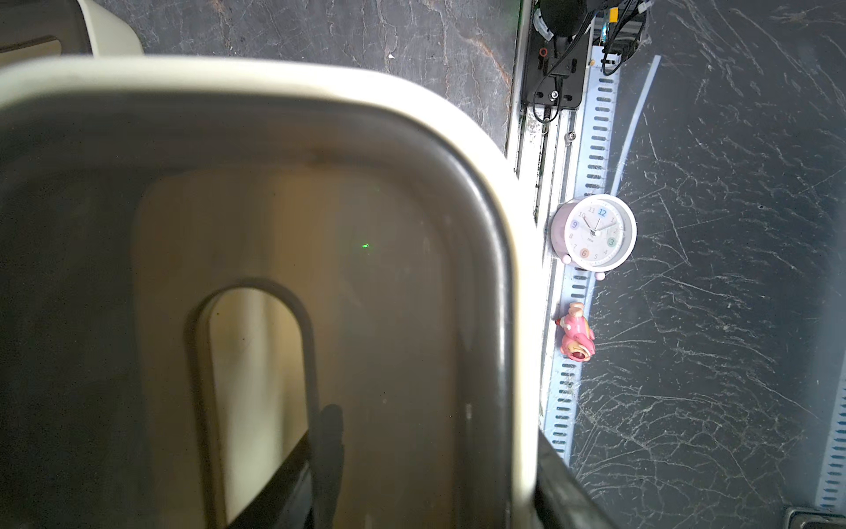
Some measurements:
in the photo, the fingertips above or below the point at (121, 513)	above
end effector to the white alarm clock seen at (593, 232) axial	262 millimeters
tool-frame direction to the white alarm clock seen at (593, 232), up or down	down
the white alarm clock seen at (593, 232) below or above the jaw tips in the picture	above
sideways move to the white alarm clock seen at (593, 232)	right: 205 millimeters
